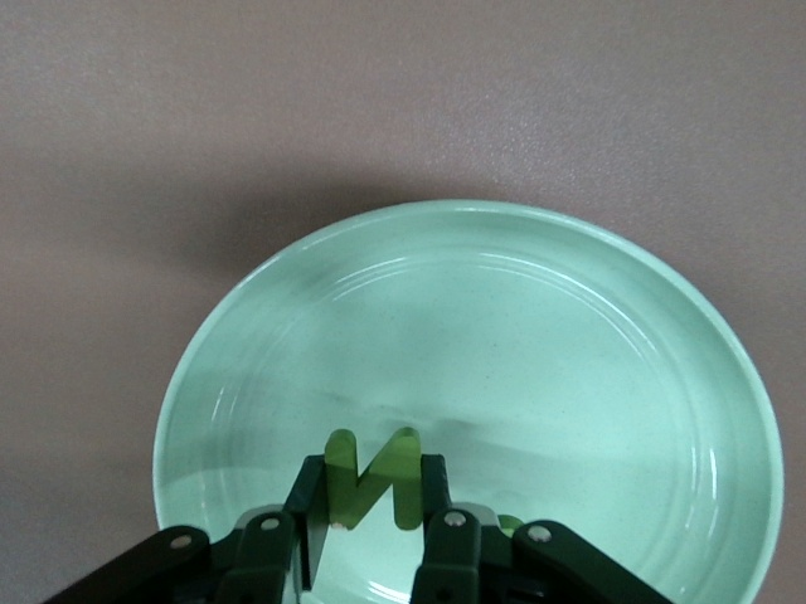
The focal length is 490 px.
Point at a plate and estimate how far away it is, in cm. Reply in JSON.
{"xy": [583, 390], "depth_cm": 16.5}
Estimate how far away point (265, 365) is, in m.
0.166
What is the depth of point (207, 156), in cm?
15.8
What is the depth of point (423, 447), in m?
0.174
